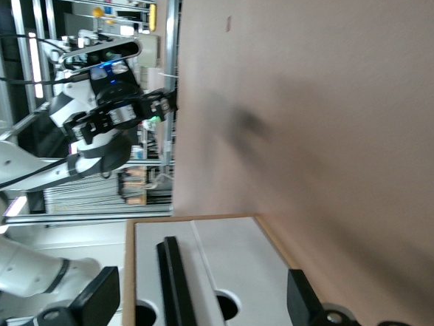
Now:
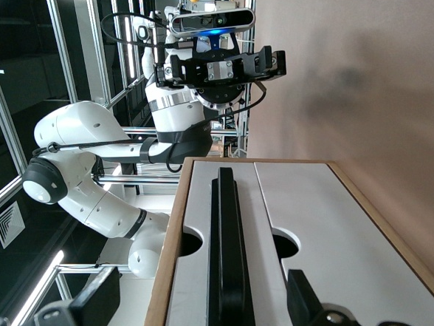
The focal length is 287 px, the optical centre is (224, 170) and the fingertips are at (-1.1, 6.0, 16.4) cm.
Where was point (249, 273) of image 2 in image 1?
out of view
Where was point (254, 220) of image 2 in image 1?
[199, 284]
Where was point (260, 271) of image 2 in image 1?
out of view
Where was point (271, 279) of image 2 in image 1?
out of view
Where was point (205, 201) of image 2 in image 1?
[153, 269]
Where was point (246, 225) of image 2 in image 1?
[192, 289]
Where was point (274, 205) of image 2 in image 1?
[214, 265]
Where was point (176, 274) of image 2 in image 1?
out of view
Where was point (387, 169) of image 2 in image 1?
[301, 228]
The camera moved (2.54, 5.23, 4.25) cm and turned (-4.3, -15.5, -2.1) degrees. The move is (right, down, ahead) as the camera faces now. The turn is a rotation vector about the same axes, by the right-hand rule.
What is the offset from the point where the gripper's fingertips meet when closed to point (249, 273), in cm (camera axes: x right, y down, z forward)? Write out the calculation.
Same point in image 1: out of view, so can't triangulate
Estimated depth ≈ 21.0 cm
Right of the camera = (x - centre x) · depth / focal length = (249 - 224) · 21.0 / 287 = 1.8 cm
Down from the camera = (y - centre y) · depth / focal length = (273 - 170) · 21.0 / 287 = 7.5 cm
Offset = (right, down, depth) - fingertips = (1.8, 7.5, 21.0) - (-1.1, 6.0, 16.4) = (2.9, 1.5, 4.6) cm
Would closing now pinch that exact spot? no
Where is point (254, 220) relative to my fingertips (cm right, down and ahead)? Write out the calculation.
Same point in image 1: (199, 284)
Lens distortion: small
Corrected for the turn = (199, 284) rotated by (4.3, 15.5, 2.1) degrees = (273, 261)
Parallax in y = 261 - 220 = 41 px
Pixels from centre = 261 - 170 = 91 px
Depth = (focal length · move down - pixels from centre · move ahead) / parallax = (287 · 5.23 - 91 · 4.25) / 41 = (1501.01 - 386.75) / 41 = 1114.26 / 41 = 27.2 cm
Right of the camera = (x - centre x) · depth / focal length = (254 - 224) · 27.2 / 287 = 2.8 cm
Down from the camera = (y - centre y) · depth / focal length = (220 - 170) · 27.2 / 287 = 4.7 cm
Offset = (right, down, depth) - fingertips = (2.8, 4.7, 27.2) - (-1.1, 6.0, 16.4) = (3.9, -1.3, 10.8) cm
Would closing now pinch that exact spot? no
